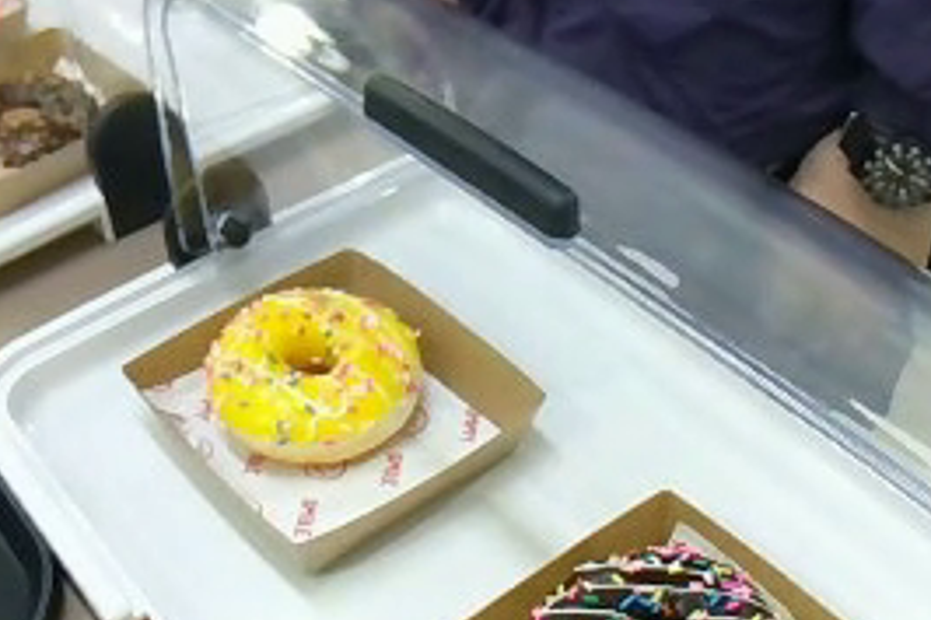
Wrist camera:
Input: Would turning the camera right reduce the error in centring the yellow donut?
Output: no
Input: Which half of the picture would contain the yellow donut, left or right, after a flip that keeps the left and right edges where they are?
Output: left
